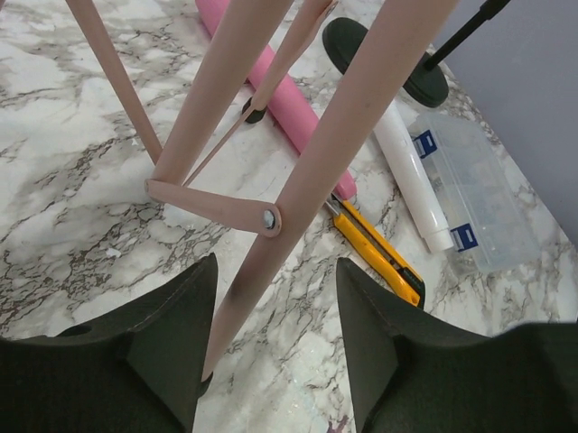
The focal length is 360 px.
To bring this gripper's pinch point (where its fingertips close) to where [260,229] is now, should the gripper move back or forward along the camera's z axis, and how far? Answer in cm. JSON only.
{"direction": "back", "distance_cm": 3.6}

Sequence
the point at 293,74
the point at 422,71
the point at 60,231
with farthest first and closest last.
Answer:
the point at 422,71 → the point at 293,74 → the point at 60,231

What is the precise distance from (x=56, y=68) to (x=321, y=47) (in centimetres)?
29.8

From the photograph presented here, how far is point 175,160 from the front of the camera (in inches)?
7.55

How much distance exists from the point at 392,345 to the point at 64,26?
326 mm

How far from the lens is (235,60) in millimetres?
135

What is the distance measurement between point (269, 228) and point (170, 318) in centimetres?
3.8

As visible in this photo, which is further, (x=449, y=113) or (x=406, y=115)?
(x=449, y=113)

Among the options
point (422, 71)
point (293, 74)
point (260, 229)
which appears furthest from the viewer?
point (422, 71)

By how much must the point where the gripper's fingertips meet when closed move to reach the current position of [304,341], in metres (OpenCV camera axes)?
(0.017, 0.074, 0.122)

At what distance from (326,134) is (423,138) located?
1.199 feet

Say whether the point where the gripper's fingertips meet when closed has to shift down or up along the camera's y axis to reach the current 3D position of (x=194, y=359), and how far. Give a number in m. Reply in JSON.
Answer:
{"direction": "down", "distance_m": 0.026}

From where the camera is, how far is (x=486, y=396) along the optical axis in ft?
0.140

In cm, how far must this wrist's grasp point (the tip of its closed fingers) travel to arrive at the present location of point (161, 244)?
12.5

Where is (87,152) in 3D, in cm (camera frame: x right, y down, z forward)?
(-14.0, -4.7, 23.9)

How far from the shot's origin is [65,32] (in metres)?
0.265

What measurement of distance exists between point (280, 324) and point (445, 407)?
22.0 cm

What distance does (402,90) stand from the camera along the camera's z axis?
1.675ft

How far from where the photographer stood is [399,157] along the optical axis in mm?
390

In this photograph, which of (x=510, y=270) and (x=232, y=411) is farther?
(x=510, y=270)

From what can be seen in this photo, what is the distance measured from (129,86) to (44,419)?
0.162m

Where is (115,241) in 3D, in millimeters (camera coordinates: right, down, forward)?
(-114, 13, 227)

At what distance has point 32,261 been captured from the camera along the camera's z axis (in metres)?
0.200

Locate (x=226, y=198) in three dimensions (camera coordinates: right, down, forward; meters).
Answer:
(-0.025, -0.008, 0.133)

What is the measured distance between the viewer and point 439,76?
55.1 centimetres

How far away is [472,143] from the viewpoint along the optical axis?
0.459m
